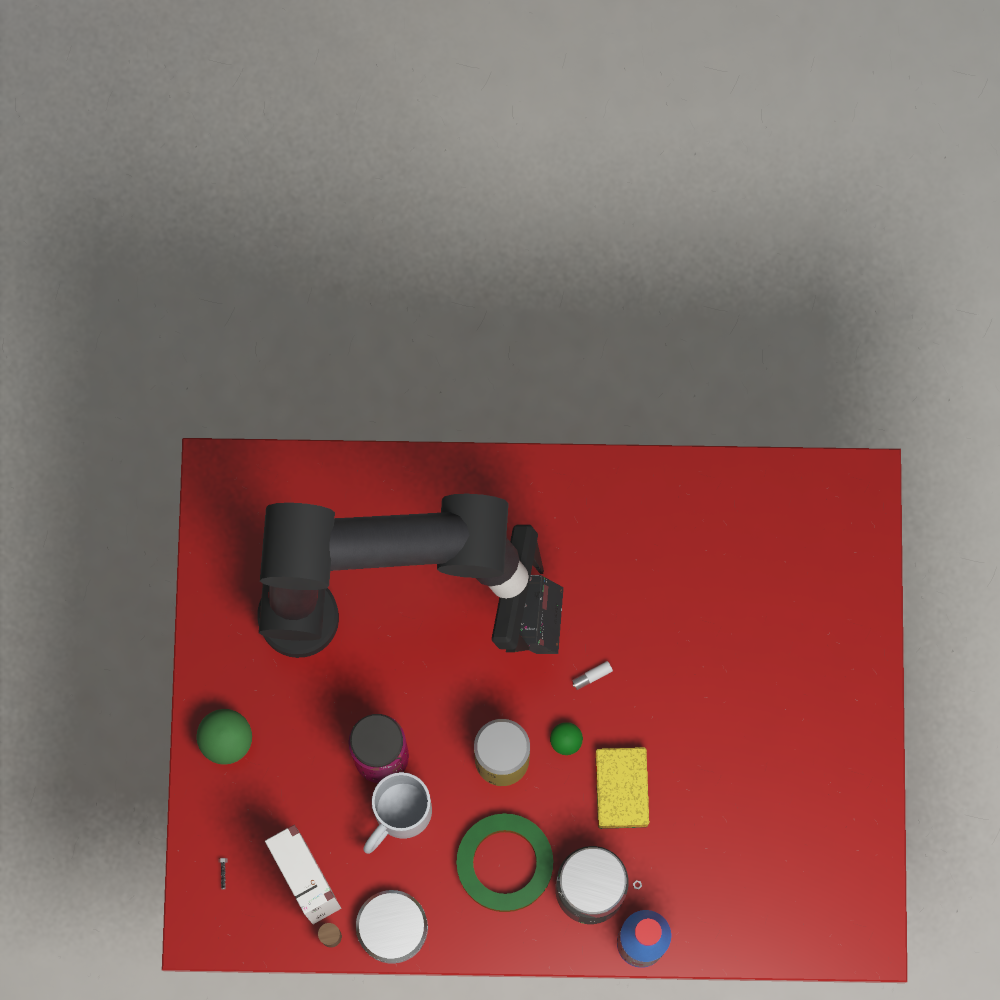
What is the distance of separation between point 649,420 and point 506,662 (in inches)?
36.49

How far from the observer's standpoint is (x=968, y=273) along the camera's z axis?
4597 millimetres

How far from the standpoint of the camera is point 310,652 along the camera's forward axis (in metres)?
3.681

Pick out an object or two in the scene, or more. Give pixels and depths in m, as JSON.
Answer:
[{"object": "jar", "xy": [378, 747], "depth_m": 3.531}, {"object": "cylinder", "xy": [329, 935], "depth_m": 3.591}]

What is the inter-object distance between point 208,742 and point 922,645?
129.4cm

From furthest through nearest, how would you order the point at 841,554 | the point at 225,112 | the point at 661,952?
the point at 225,112 > the point at 841,554 > the point at 661,952

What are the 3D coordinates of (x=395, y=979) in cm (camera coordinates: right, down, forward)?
(-15.0, 69.1, 437.6)

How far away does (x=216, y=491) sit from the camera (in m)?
3.751

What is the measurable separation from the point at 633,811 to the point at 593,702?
5.83 inches

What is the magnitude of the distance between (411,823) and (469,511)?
486mm

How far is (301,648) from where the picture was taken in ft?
12.055

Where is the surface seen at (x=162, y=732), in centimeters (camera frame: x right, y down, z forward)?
(-49.4, 34.1, 445.1)

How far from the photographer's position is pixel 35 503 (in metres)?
4.524

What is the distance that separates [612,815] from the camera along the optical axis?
11.916ft

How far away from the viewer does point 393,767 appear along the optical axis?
11.693ft

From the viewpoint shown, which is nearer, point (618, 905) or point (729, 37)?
point (618, 905)

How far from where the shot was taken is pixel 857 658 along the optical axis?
3707 millimetres

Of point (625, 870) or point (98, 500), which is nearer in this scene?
point (625, 870)
